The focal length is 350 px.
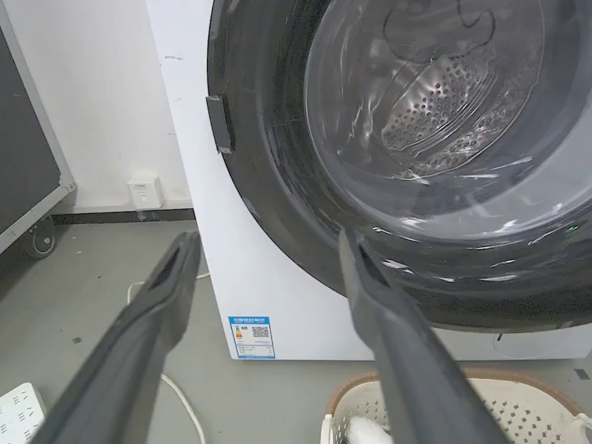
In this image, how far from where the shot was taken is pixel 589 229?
418 mm

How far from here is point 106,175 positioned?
1.069m

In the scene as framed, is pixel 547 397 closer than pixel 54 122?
Yes

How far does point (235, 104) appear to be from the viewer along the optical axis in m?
0.360

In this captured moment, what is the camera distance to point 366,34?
14.80 inches

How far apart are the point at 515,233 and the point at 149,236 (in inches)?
38.15

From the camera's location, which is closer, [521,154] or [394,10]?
[394,10]

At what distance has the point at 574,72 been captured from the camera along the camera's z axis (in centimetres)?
37.2

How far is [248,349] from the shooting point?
2.006ft

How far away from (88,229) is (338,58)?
108.6 centimetres

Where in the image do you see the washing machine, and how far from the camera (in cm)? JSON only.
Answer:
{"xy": [231, 272], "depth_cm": 51.5}

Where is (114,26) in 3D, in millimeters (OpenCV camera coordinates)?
(-452, -489, 834)

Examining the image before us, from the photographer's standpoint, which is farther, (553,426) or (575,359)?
(575,359)

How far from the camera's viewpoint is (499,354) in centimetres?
59.3

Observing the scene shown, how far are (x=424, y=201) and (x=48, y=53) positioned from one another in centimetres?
101.3

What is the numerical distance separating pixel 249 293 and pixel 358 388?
0.665ft

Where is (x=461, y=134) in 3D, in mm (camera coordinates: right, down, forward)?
(202, -107, 437)

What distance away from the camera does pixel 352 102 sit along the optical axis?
1.364 ft
